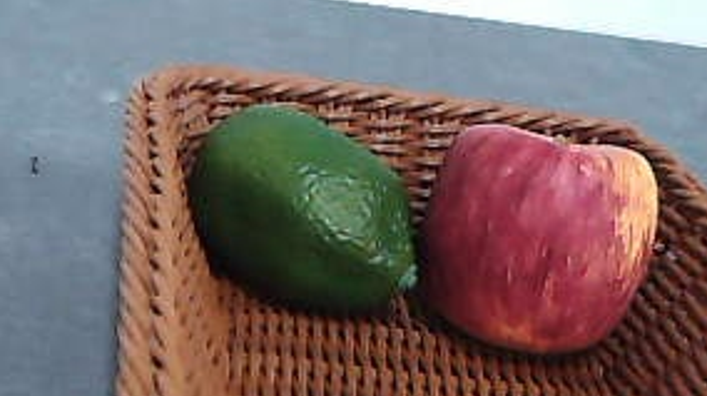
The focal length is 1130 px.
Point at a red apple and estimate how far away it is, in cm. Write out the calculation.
Location: (541, 222)
Edge pixels: (424, 221), (649, 262)
Apparent size = √((649 − 424)² + (262 − 221)²) = 229 px
Real size ≈ 6.9 cm
Distance = focal length × real size / apparent size = 1130 × 6.9 / 229 = 34.0 cm
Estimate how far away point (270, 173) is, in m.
0.356
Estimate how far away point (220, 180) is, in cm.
36.5
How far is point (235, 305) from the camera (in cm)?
37.3
